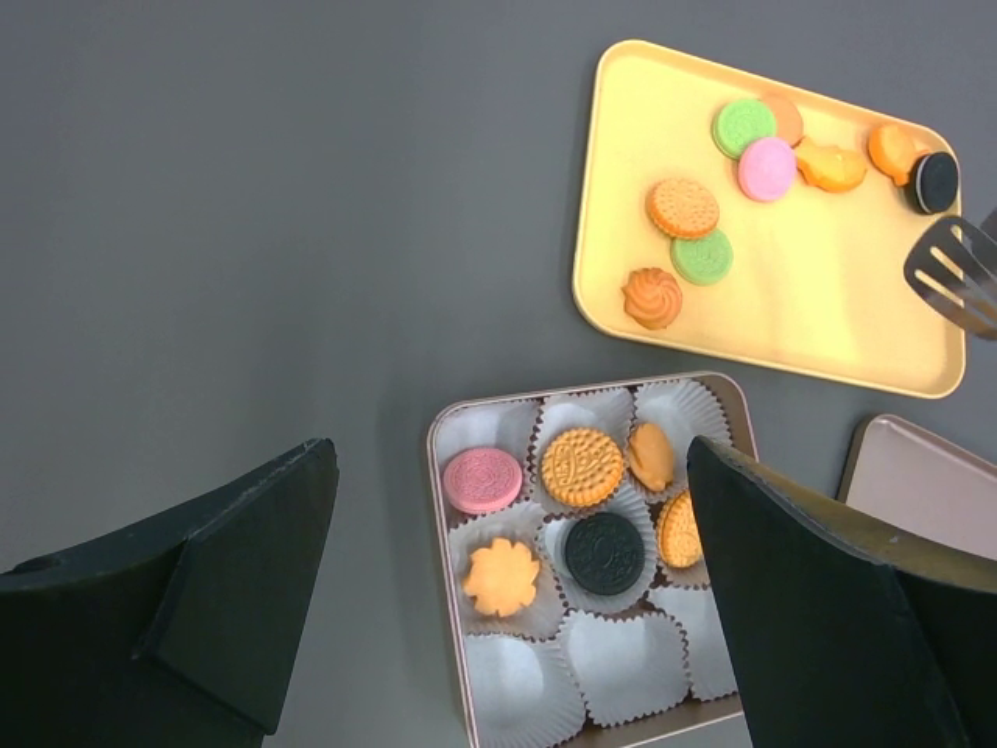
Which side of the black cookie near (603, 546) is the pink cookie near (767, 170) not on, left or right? Left
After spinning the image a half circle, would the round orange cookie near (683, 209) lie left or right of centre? Left
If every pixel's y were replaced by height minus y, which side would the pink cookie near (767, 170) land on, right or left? Right
